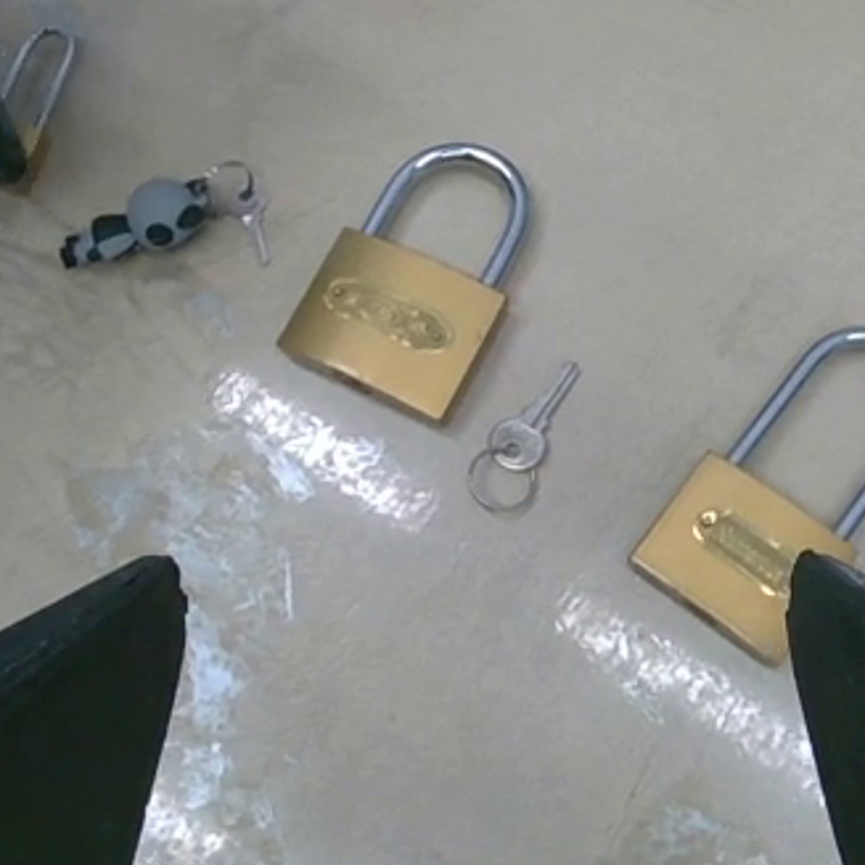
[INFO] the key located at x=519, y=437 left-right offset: 1.1 centimeters right
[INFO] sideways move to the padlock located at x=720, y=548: 7.3 centimeters right
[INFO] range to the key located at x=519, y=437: 35.8 centimeters
